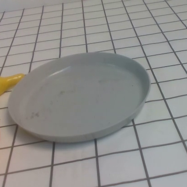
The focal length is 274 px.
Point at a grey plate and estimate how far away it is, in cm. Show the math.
Location: (77, 95)
Endpoints: (10, 116), (149, 79)
Size in pixels = sqrt((149 - 10)^2 + (116 - 79)^2) = 144 px
Real size: about 19.4 cm
Distance from the camera = focal length * real size / size in pixels = 274 * 19.4 / 144 = 36.9 cm
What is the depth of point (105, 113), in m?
0.37
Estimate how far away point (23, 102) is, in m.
0.39
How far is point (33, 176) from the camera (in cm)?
30.0
